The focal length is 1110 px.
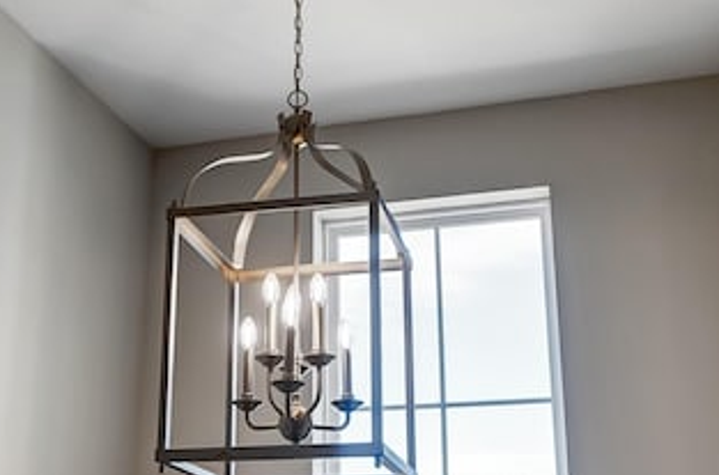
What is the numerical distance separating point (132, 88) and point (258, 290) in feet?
2.45

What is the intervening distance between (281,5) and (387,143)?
0.78m

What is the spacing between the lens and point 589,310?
10.8 ft

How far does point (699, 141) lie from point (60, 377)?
6.57 ft

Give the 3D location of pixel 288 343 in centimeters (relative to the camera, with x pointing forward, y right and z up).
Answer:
(184, -12, -18)

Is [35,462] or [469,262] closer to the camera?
[35,462]

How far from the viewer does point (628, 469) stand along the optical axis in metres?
3.13

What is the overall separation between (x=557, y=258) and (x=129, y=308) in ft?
4.47

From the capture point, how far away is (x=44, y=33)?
310 cm

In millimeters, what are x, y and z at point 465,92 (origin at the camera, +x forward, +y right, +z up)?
(3503, 327, 450)

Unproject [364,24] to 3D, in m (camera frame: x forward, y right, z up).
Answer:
(3.10, 0.01, 0.59)

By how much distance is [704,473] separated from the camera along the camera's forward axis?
3.08 metres

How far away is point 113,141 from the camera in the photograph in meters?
3.57

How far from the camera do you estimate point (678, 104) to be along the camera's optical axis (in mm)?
3432

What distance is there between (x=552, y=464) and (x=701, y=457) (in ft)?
1.36

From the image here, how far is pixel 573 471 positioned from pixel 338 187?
117cm

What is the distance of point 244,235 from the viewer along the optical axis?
2.14 meters

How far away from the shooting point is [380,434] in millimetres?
1713

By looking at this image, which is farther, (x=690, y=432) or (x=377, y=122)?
(x=377, y=122)

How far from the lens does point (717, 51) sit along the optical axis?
3294 millimetres
